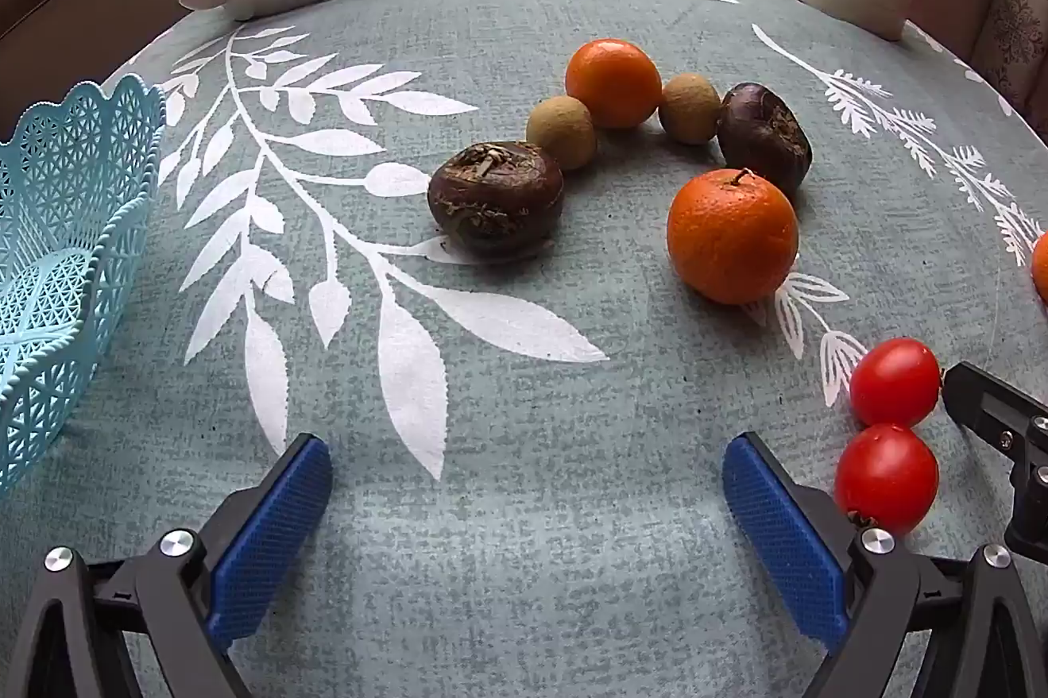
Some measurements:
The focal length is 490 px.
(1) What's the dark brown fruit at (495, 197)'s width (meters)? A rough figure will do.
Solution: Around 0.04 m, I'd say.
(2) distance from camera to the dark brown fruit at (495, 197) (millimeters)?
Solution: The dark brown fruit at (495, 197) sits about 134 mm away.
